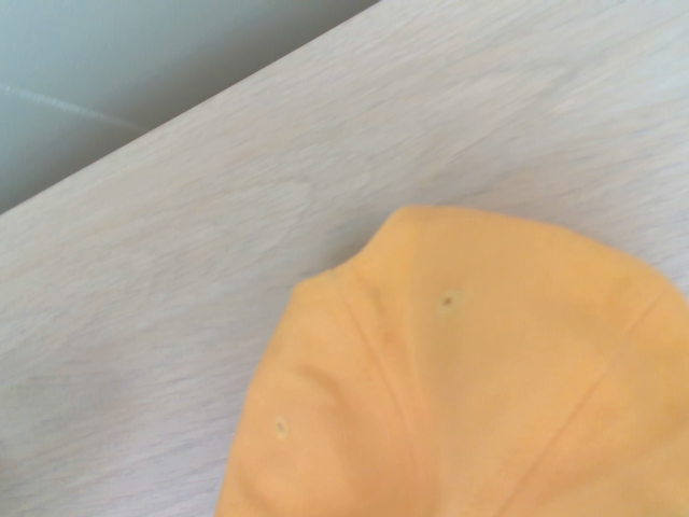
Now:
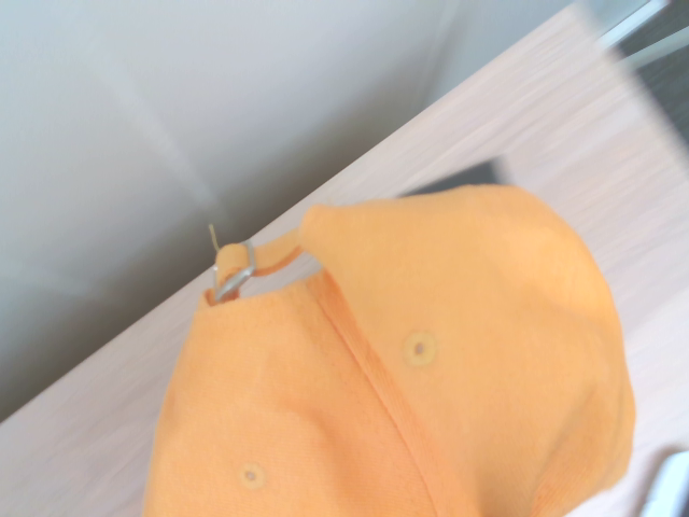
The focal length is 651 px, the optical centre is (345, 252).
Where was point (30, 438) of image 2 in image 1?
[329, 84]
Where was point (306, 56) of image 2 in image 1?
out of view
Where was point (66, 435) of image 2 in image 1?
[380, 88]
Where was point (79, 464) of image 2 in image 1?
[391, 134]
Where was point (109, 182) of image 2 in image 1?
out of view
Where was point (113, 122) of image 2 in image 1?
out of view
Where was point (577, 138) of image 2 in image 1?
out of view
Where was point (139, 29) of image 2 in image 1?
out of view
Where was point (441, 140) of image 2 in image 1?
out of view
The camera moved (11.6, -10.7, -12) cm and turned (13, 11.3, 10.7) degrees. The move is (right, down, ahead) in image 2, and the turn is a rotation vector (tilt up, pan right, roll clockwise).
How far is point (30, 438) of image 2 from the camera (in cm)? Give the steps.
Match in image 1: (329, 84)
Lens distortion: small
Without the rotation = (329, 84) rotated by (-13, -11.3, -10.7) degrees = (183, 250)
Shift in y = 250 − 438 = -188 px
Pixels from centre = 250 − 252 = -2 px
Depth = (focal length × move down − pixels from centre × move ahead) / shift = (651 × (-10.7) − (-2) × (-12)) / (-188) = (-6965.7 − 24) / (-188) = -6989.7 / (-188) = 37.2 cm
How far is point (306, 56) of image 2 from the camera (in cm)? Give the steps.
Match in image 1: out of view, so can't triangulate
Depth ≈ 40.5 cm
